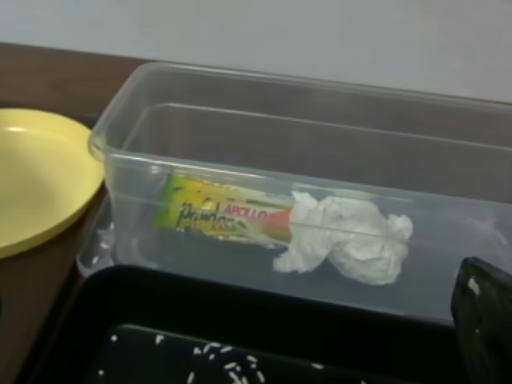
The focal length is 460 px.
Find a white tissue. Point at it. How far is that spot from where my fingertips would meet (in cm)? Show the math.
Where the fingertips would meet: pixel (215, 302), depth ≈ 9.5 cm
White tissue: pixel (342, 232), depth ≈ 26.0 cm
Forward = object depth - fingertip depth = 26.0 - 9.5 = 16.5 cm
Right of the fingertips ≈ 7.1 cm
Down from the fingertips ≈ 2.1 cm
Total distance = sqrt(forward^2 + right^2 + down^2) = sqrt(16.5^2 + 7.1^2 + 2.1^2) = 18.1 cm
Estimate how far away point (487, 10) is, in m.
0.549
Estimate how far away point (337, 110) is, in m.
0.352
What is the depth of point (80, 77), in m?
0.559
